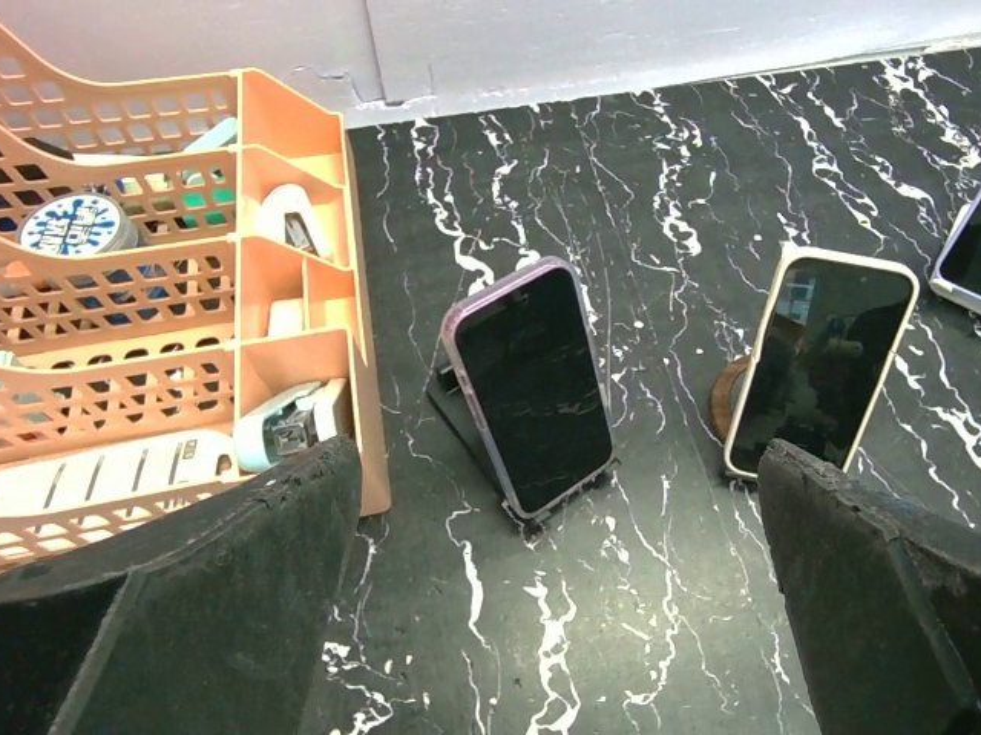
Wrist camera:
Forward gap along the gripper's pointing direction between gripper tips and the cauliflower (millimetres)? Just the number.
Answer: no cauliflower in view
Point to the cream-edged phone, then give the depth in millimetres.
Answer: (820,362), 382 millimetres
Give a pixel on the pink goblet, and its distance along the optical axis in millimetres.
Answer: no pink goblet in this image
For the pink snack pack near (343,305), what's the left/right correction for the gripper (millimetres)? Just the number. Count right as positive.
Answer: no pink snack pack in view
Where in the image can you see a purple-edged phone?
Answer: (531,386)
